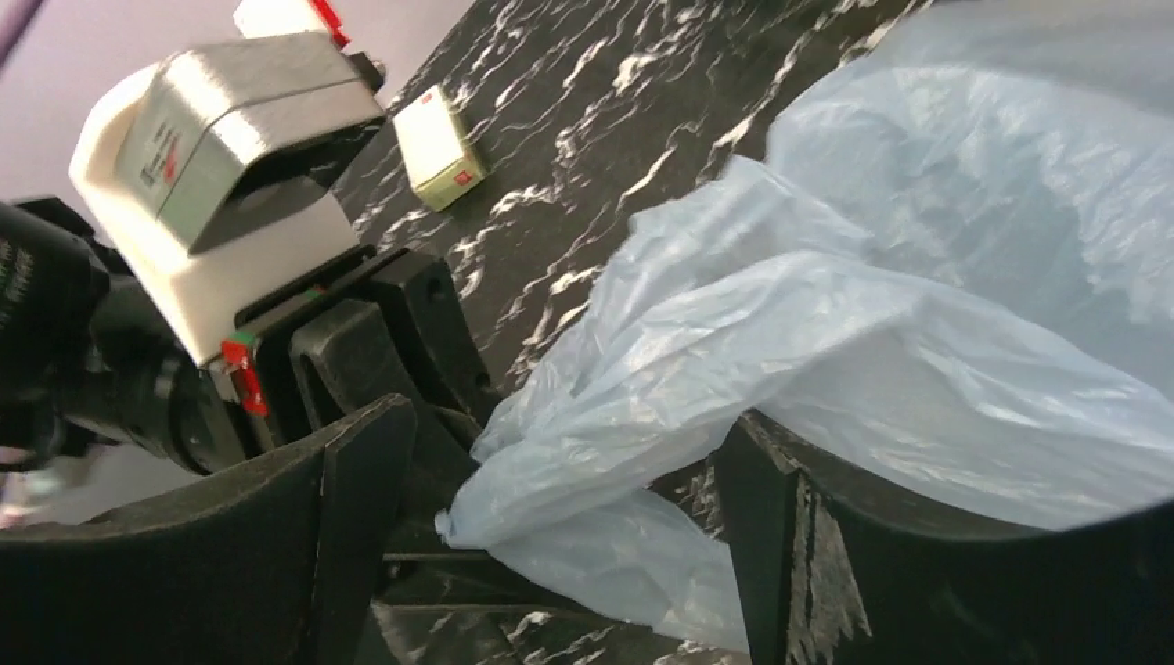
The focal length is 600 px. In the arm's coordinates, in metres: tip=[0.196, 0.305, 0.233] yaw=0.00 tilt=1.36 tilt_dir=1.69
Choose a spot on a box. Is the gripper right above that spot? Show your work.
Box: pixel (442, 165)
Where the gripper would land: (761, 528)
Error right in the picture ≈ -0.216 m
Error up in the picture ≈ 0.307 m
Picture right, in the arm's axes = (cos(yaw), sin(yaw)) = (cos(0.00), sin(0.00)) = (1.000, 0.000)
Picture up, in the arm's axes = (-sin(yaw), cos(yaw)) = (0.000, 1.000)
Move = error right × picture right + error up × picture up = -0.216 × (1.000, 0.000) + 0.307 × (0.000, 1.000) = (-0.216, 0.307) m
Target = tip + move = (0.196, 0.305) + (-0.216, 0.307) = (-0.020, 0.612) m
Distance to move = √((-0.216)² + 0.307²) = 0.375 m
Lined up (within 0.02 m)? 0.375 ≥ 0.02, so no
